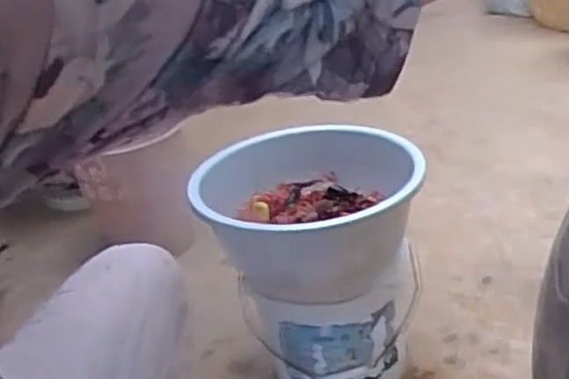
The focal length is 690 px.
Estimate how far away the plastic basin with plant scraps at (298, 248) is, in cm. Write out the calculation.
Edge pixels: (186, 187), (422, 185)
Actual span ≈ 34.3 cm
Span in pixels = √((422 - 186)² + (187 - 185)²) = 236 px
Depth = focal length × actual span / span in pixels = 690 × 34.3 / 236 = 100.3 cm
